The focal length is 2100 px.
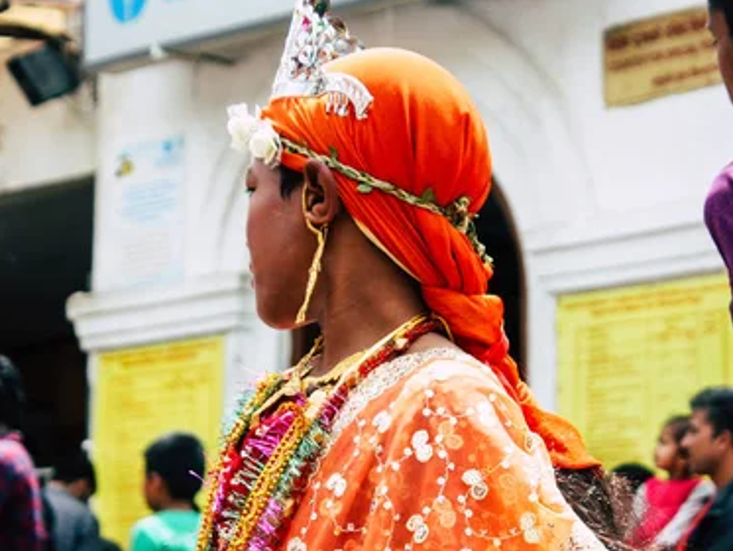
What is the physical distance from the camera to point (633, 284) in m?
8.49

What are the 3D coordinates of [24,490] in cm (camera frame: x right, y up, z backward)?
(-110, -69, -672)

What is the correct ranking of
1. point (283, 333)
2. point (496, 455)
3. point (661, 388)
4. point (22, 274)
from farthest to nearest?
1. point (22, 274)
2. point (283, 333)
3. point (661, 388)
4. point (496, 455)

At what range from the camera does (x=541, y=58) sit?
9084 mm

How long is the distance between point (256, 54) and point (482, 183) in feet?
25.5

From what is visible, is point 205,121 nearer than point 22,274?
Yes

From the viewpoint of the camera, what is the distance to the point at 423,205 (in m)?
2.58

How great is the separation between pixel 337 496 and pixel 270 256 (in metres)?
0.34

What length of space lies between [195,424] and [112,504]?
0.74 meters

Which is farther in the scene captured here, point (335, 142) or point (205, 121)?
point (205, 121)

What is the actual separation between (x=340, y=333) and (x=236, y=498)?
25cm

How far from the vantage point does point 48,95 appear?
11.4 m

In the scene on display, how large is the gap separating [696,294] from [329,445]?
587 cm

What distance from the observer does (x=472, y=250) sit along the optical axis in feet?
8.65

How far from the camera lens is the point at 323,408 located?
8.49 ft

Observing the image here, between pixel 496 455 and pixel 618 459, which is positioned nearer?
pixel 496 455

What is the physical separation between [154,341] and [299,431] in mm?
8100

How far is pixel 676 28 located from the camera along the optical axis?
27.9 feet

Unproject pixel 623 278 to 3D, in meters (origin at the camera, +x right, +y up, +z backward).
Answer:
(1.04, -0.01, -8.52)

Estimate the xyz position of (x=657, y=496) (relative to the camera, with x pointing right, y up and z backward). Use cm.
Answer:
(97, -73, -699)

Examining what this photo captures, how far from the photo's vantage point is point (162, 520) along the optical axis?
6.44 m

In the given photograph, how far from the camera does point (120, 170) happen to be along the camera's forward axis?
11.0m

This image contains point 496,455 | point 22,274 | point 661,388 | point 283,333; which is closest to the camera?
point 496,455
